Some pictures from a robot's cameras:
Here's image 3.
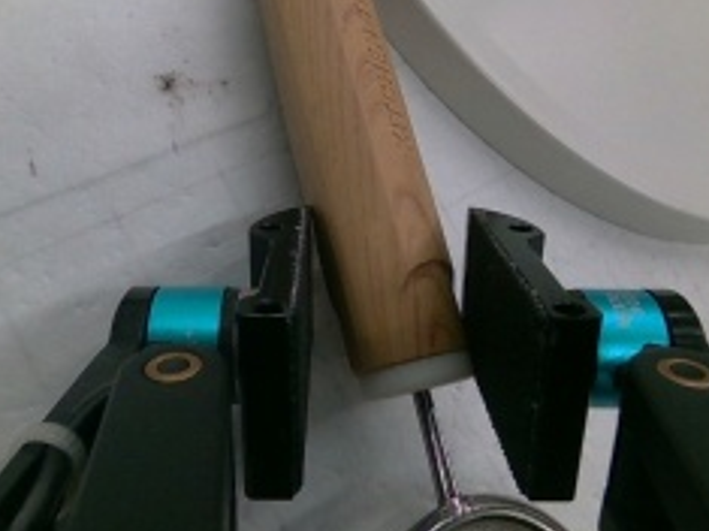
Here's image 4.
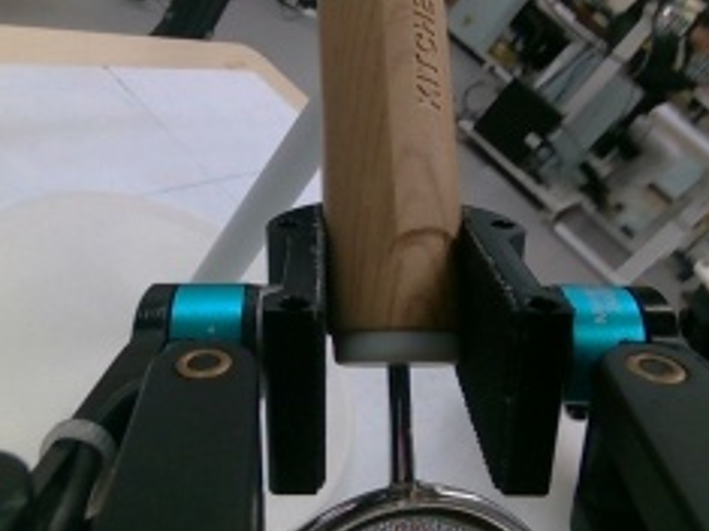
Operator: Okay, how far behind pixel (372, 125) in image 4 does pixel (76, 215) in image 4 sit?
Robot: Pixel (76, 215) in image 4 sits 9 inches further back.
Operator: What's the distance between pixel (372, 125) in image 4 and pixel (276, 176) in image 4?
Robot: I'd say 6 inches.
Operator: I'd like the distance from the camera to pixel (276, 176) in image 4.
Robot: That's 10 inches.
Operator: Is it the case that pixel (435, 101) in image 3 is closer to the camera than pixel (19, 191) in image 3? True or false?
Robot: False
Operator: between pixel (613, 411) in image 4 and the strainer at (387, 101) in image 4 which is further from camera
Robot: It's the strainer at (387, 101) in image 4.
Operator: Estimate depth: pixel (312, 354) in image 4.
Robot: That's 3 inches.
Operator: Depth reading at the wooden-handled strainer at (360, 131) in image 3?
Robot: Around 4 inches.
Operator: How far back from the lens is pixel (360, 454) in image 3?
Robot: It's about 4 inches away.
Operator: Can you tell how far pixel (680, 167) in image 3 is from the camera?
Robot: Looks like 6 inches.
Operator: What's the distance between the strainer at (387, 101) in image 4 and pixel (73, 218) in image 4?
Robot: Just about 11 inches.
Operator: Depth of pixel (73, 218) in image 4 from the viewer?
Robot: Maybe 13 inches.
